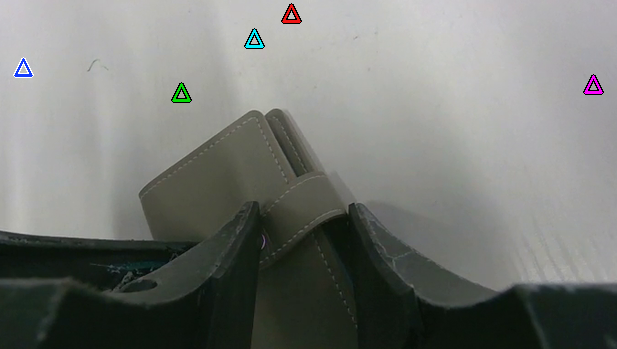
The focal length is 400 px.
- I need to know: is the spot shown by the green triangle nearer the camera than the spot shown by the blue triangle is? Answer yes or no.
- yes
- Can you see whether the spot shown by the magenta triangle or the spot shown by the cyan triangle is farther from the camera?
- Between the spot shown by the magenta triangle and the spot shown by the cyan triangle, the one lying at greater depth is the spot shown by the cyan triangle.
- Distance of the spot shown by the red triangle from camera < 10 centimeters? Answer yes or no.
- no
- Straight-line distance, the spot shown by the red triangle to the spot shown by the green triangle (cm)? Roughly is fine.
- The Euclidean distance from the spot shown by the red triangle to the spot shown by the green triangle measures 7 centimeters.
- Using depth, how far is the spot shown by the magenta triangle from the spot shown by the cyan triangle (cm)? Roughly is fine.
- A string stretched from the spot shown by the magenta triangle to the spot shown by the cyan triangle would measure 14 centimeters.
